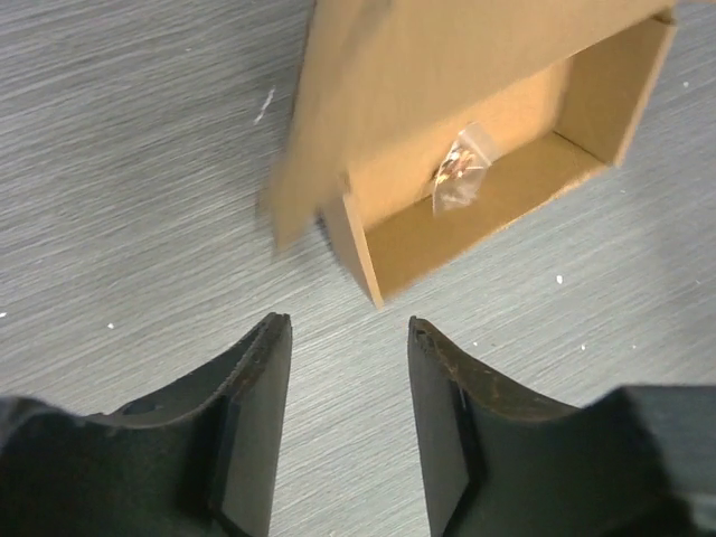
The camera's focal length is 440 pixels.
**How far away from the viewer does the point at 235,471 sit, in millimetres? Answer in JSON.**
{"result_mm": 81}

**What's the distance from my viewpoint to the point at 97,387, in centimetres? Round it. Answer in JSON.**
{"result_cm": 26}

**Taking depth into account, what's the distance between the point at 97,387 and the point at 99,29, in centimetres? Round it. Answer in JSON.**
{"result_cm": 20}

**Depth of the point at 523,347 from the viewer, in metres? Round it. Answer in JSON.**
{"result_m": 0.33}

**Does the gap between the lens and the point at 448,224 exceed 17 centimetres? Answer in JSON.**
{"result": true}

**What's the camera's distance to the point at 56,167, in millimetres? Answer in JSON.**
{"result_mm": 238}

